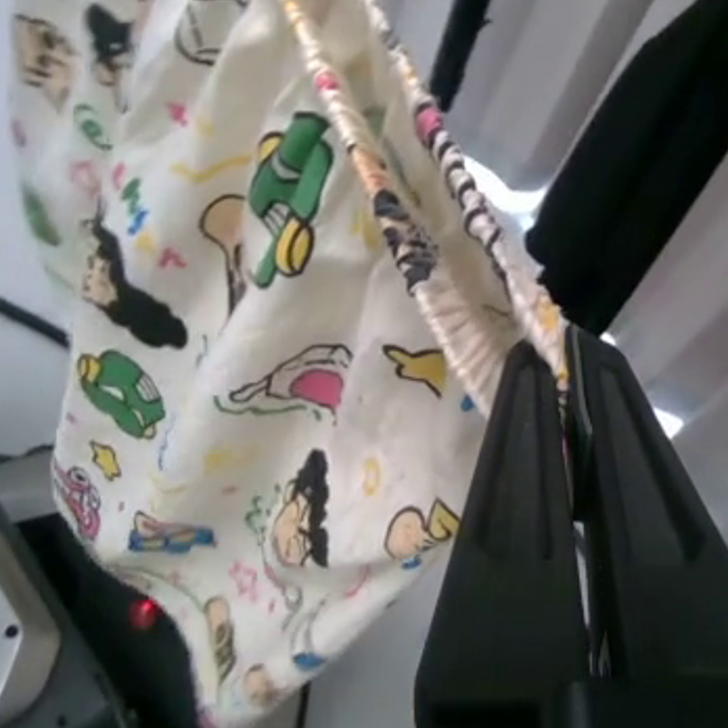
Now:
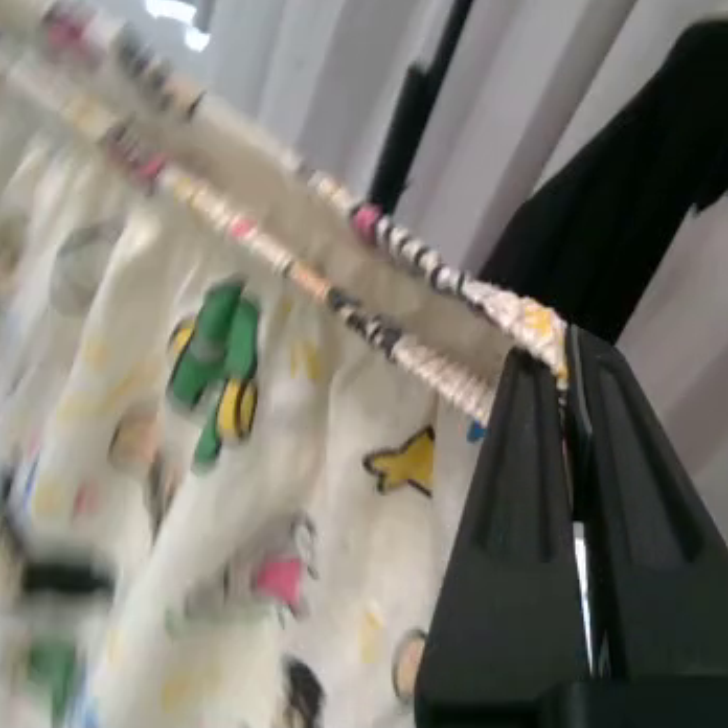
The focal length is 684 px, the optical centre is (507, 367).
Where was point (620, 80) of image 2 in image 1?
out of view
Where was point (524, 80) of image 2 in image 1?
out of view
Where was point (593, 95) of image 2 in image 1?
out of view
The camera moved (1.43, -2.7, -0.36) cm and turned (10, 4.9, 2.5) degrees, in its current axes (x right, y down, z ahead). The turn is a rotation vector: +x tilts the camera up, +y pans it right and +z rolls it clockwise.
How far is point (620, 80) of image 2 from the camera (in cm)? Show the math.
In image 1: out of view, so can't triangulate
Depth by eye ≈ 111.2 cm
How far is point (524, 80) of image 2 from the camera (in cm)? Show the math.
In image 1: out of view, so can't triangulate
Depth by eye ≈ 124.6 cm
